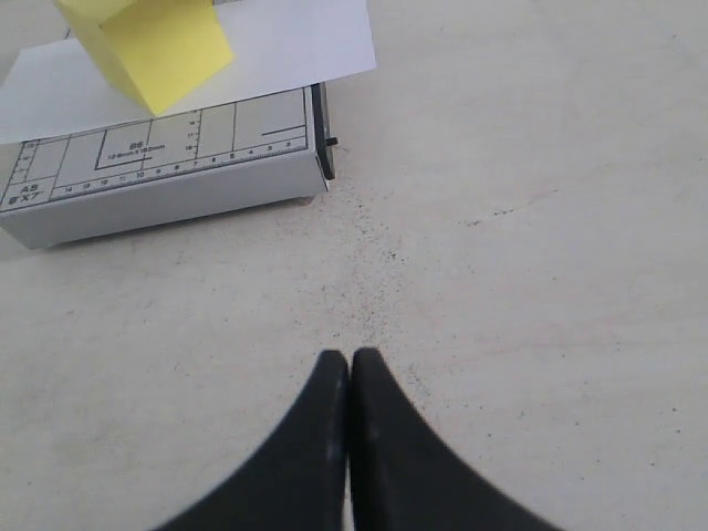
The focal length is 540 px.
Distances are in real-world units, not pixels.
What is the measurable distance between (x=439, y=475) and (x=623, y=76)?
30.2cm

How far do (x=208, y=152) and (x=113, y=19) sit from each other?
0.250 feet

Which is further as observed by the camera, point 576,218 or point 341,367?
point 576,218

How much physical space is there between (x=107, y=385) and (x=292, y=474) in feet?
0.716

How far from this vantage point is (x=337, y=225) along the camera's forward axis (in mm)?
287

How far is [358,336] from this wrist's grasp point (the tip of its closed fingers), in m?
0.127

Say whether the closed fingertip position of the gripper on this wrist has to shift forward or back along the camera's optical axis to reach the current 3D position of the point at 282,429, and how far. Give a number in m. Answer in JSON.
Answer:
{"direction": "back", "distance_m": 0.037}

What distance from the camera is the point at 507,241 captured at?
0.855 feet

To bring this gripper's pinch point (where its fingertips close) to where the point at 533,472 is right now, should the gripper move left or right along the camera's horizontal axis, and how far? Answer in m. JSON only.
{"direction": "right", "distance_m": 0.067}

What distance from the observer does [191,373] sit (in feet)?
0.828

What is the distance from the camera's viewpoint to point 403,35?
1.225 feet

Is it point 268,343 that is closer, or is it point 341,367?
point 341,367

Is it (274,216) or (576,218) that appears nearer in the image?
(576,218)

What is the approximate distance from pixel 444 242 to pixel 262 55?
16.1 cm

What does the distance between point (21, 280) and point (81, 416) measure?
0.337ft

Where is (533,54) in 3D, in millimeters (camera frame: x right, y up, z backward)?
(110, 115, -335)

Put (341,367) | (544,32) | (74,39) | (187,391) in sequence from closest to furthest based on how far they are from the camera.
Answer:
(341,367), (187,391), (544,32), (74,39)

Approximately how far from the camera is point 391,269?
26.4 centimetres

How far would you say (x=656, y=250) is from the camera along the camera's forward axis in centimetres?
24.3

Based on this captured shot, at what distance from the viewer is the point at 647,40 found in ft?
1.057

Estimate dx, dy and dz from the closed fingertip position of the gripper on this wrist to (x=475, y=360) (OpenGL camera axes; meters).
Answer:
(0.052, -0.017, -0.110)

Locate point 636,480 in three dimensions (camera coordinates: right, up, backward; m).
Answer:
(0.100, -0.084, -0.193)

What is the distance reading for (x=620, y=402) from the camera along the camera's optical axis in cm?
21.0

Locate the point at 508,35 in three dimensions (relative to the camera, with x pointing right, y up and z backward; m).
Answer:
(0.099, 0.132, -0.350)

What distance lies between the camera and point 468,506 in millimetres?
64

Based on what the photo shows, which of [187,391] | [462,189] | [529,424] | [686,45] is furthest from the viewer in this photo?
[686,45]

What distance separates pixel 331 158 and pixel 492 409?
15.5cm
